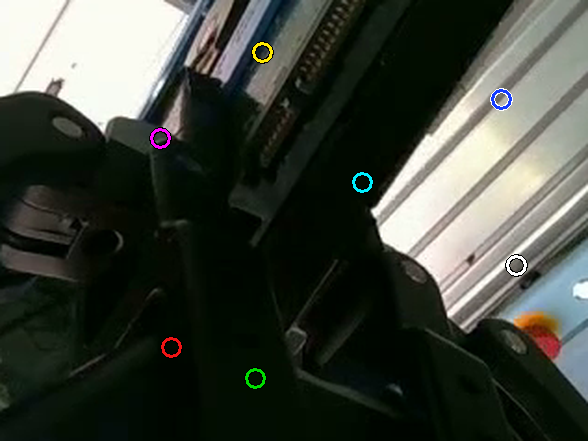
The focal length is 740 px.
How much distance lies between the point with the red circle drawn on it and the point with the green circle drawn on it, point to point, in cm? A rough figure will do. 1 cm
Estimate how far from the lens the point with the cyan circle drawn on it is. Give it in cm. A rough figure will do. 12 cm
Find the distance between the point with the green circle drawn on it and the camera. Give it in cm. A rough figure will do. 8 cm
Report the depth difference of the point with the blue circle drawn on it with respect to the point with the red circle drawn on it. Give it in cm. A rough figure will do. 41 cm
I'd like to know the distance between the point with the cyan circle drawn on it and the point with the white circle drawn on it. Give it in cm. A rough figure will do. 48 cm
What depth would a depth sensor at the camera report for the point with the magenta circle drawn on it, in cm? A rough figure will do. 13 cm
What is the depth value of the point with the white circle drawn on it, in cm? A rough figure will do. 57 cm
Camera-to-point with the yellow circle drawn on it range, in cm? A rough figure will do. 14 cm
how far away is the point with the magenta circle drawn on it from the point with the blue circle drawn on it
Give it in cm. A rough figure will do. 41 cm
